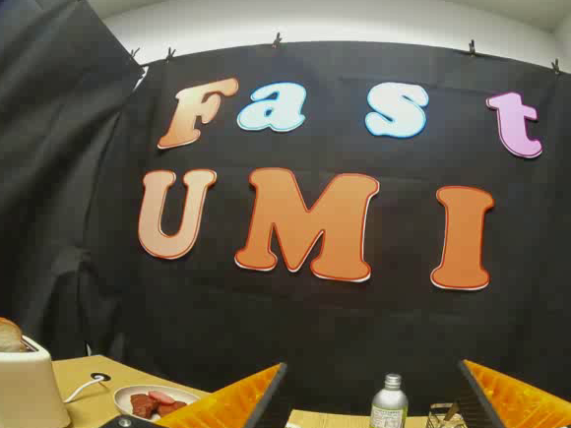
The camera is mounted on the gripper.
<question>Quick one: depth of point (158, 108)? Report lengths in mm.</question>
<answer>It's roughly 1250 millimeters from the lens.</answer>
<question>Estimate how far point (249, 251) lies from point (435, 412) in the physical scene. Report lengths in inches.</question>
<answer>About 25.5 inches, straight-line.</answer>
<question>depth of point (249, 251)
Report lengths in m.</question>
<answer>About 0.889 meters.</answer>
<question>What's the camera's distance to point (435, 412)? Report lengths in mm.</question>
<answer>It's 411 millimeters away.</answer>
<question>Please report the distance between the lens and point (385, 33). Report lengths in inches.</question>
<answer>I'd say 48.5 inches.</answer>
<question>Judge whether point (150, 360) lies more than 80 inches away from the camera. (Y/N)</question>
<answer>N</answer>
